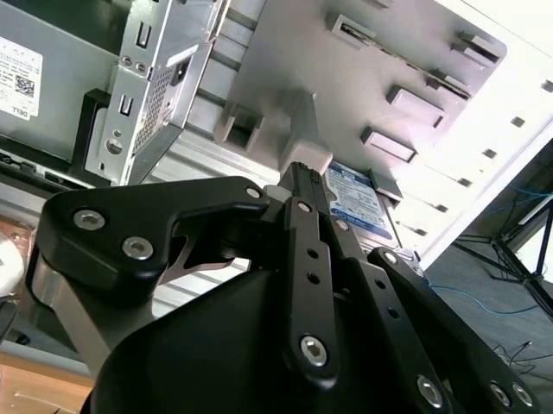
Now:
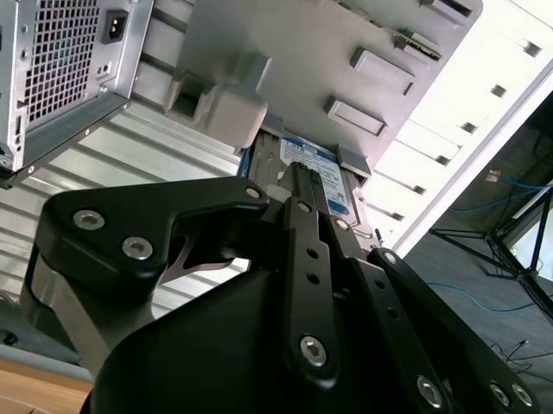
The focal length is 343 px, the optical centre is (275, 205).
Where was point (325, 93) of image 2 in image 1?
[362, 125]
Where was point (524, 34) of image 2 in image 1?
[543, 74]
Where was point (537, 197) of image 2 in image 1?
[543, 203]
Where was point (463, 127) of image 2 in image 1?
[485, 153]
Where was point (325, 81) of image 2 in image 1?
[362, 114]
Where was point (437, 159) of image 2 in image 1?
[460, 182]
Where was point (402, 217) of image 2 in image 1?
[425, 233]
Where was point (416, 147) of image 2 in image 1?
[442, 171]
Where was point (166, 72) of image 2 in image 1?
[217, 104]
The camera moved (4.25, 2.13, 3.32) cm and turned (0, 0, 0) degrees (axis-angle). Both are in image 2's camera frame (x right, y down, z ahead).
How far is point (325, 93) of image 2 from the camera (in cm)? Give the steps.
Match in image 1: (362, 125)
Lens distortion: small
Without the rotation = (362, 125) rotated by (0, 0, 0) degrees = (362, 125)
Parallax in x = 362 - 325 = 37 px
Pixels from centre = 362 - 275 = 87 px
Depth = (focal length * move right - pixels from centre * move ahead) / parallax = (343 * 4.25 - 87 * 3.32) / 37 = (1457.75 - 288.84) / 37 = 1168.91 / 37 = 31.6 cm
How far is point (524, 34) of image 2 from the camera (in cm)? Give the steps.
Match in image 1: (543, 74)
Lens distortion: small
Without the rotation = (543, 74) rotated by (0, 0, 0) degrees = (543, 74)
Parallax in y = 74 - 34 = 40 px
Pixels from centre = 74 - 205 = -131 px
Depth = (focal length * move down - pixels from centre * move ahead) / parallax = (343 * 2.13 - (-131) * 3.32) / 40 = (730.59 - (-434.92)) / 40 = 1165.51 / 40 = 29.1 cm
